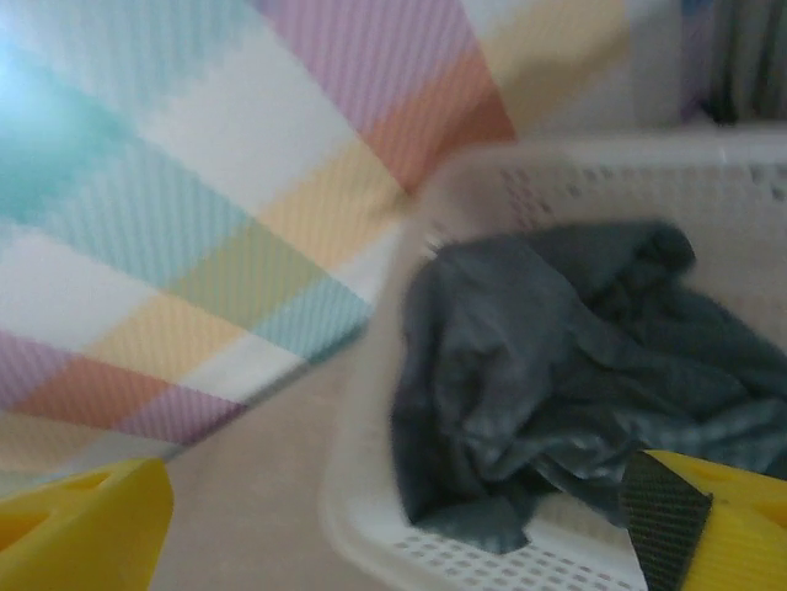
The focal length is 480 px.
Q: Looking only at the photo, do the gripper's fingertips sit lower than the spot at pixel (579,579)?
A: no
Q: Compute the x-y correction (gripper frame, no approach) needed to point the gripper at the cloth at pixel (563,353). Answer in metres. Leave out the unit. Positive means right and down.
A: [0.099, 0.080]
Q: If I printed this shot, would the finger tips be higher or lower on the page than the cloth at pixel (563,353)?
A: lower
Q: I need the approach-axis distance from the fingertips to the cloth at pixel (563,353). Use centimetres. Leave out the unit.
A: 16.8
